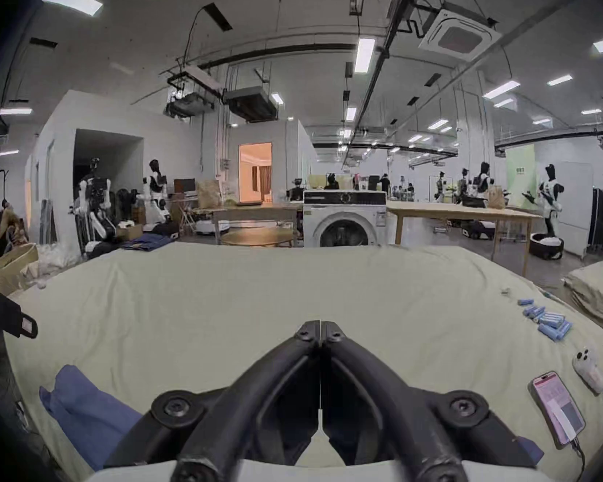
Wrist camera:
distance the point at (197, 177) to the point at (319, 67) (metres): 5.50
the point at (197, 177) camera distance (metres): 5.75
shallower of the point at (475, 250) and the point at (319, 67): point at (475, 250)
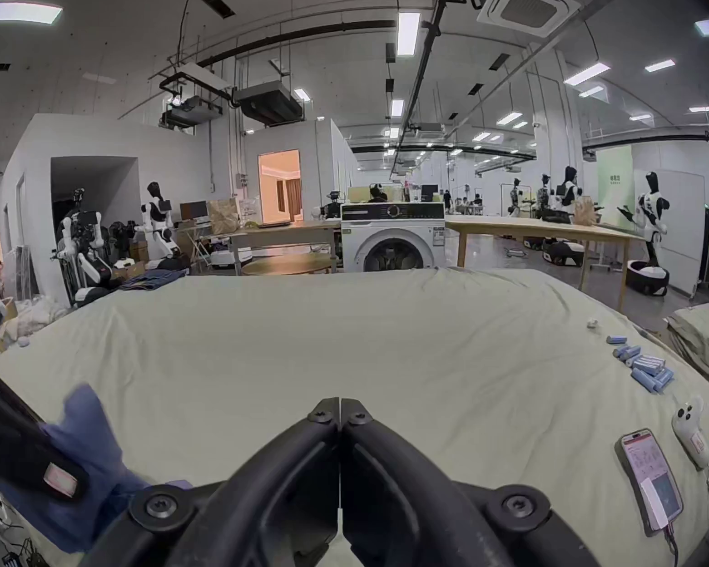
distance the point at (135, 188) to the point at (131, 169) (metres): 0.42
the point at (261, 401) camera distance (metres): 0.34
shallower of the point at (410, 320) and the point at (221, 209): point at (410, 320)
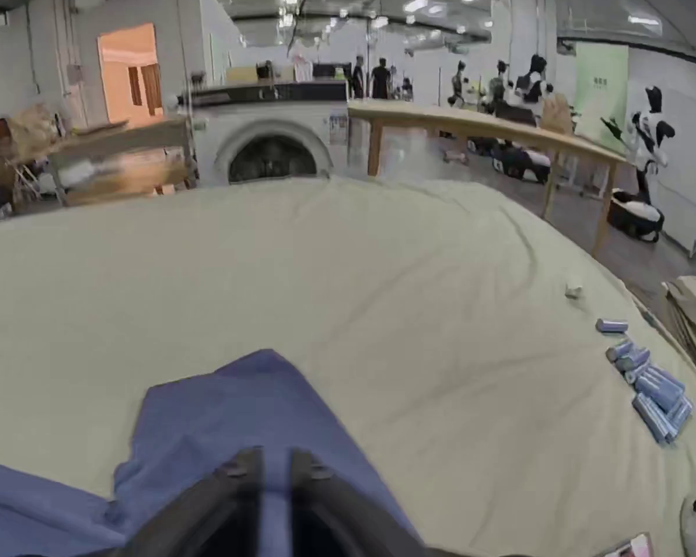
distance the point at (445, 258) to the point at (481, 442) (metres): 0.31
the point at (276, 304) camera distance (metres): 0.38
shallower of the point at (210, 67) and the point at (217, 137): point at (217, 137)
